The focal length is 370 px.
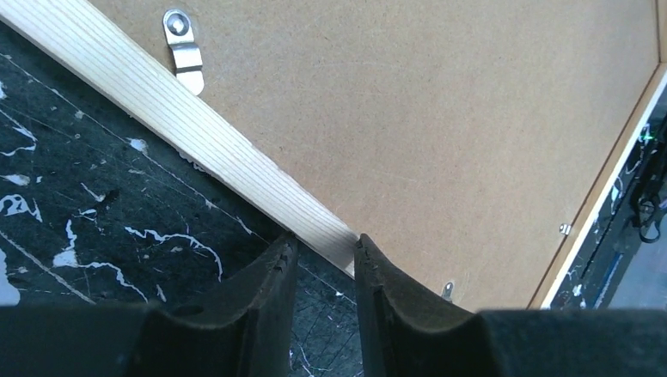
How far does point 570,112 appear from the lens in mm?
262

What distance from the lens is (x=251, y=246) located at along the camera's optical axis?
14.4 cm

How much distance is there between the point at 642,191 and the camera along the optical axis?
43.7cm

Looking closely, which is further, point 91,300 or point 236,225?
point 236,225

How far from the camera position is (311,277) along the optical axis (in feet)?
0.545

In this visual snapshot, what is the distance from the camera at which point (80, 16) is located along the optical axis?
8.5 centimetres

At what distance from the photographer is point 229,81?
11.6 centimetres

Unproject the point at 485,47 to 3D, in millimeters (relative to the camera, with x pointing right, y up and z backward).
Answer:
(76, 71, -187)

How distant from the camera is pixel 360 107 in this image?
0.491 feet

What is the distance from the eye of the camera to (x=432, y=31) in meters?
0.163

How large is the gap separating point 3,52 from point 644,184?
0.567m

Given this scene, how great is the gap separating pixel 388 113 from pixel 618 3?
236 mm

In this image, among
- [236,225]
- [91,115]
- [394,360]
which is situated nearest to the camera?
[394,360]

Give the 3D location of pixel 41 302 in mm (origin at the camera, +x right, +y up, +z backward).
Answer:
(-86, -34, -106)

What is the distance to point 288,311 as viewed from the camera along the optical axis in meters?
0.125

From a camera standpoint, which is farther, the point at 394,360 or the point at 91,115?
the point at 91,115

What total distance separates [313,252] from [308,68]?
0.254 feet

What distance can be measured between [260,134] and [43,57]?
0.062 metres

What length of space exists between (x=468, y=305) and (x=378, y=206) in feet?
0.385

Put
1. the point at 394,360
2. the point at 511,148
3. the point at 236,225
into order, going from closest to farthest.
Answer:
the point at 394,360
the point at 236,225
the point at 511,148

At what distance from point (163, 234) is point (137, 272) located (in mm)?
15

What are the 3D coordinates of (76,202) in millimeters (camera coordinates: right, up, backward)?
(-75, -4, -106)

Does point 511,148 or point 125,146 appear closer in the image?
point 125,146
